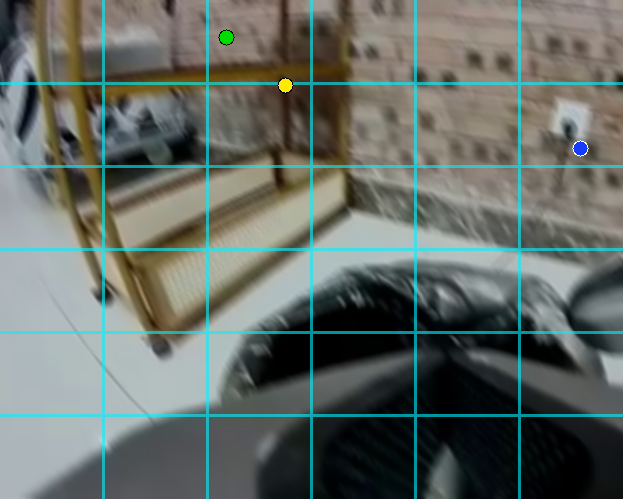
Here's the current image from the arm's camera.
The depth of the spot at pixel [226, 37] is 1128 mm.
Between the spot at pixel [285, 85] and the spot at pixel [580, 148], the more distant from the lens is the spot at pixel [285, 85].
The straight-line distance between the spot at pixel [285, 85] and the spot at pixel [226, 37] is 384 mm.
